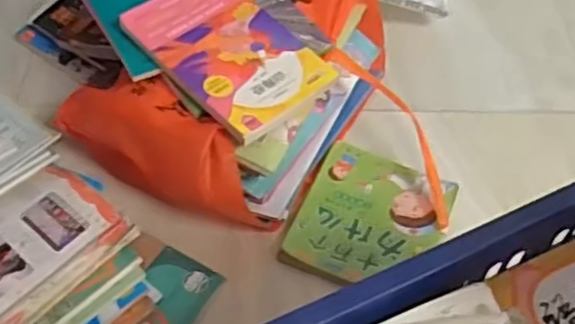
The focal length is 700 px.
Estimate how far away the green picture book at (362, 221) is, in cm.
84.8
